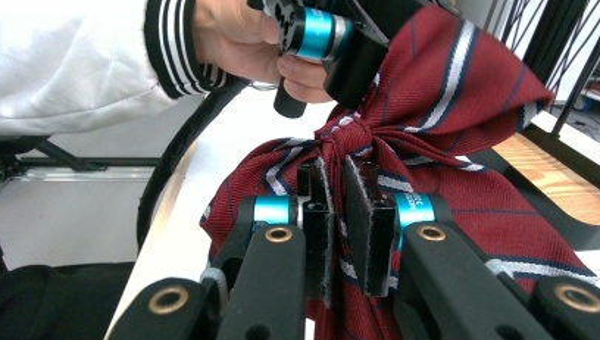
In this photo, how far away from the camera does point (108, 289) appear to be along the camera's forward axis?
38.6 cm

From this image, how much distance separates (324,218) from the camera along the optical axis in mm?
77

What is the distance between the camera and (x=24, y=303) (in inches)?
13.53

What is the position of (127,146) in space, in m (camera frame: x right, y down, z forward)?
(-0.932, -0.127, 1.722)

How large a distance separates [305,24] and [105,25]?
0.642 ft

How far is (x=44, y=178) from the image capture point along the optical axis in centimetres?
153.4

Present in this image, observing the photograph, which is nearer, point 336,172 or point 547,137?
point 336,172

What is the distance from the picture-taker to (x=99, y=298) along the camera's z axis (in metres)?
0.371

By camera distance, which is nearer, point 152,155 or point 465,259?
point 465,259

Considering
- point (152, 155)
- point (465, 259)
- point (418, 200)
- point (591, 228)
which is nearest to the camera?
point (465, 259)

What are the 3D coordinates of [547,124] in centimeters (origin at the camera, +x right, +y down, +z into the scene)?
(37.6, -6.9, 47.9)

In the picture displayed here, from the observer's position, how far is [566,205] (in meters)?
0.302

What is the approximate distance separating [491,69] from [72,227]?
1557mm

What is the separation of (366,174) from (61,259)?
142.2 centimetres

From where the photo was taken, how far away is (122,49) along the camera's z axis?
23.8 centimetres

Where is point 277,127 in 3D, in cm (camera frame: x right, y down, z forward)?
(-3.1, -5.8, 43.3)

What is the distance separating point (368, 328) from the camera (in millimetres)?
83

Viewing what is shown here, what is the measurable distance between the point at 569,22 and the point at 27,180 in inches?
90.88

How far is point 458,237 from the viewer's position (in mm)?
67

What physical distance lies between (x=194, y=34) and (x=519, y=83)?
0.702ft

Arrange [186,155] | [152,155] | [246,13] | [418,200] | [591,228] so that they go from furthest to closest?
[152,155] → [186,155] → [591,228] → [246,13] → [418,200]

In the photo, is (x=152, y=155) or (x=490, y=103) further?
(x=152, y=155)
